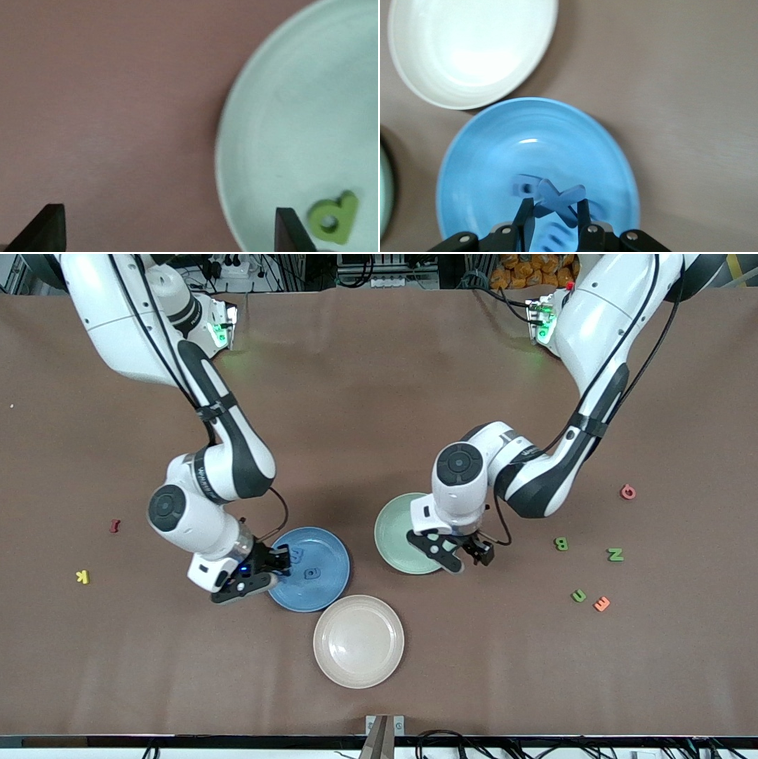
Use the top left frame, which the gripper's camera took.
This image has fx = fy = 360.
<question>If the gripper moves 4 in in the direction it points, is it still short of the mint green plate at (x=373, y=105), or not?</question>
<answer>No.</answer>
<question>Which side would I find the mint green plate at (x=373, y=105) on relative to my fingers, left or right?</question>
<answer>Right.</answer>
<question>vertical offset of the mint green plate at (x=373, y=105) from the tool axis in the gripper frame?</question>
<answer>Up: 2.0 in.</answer>
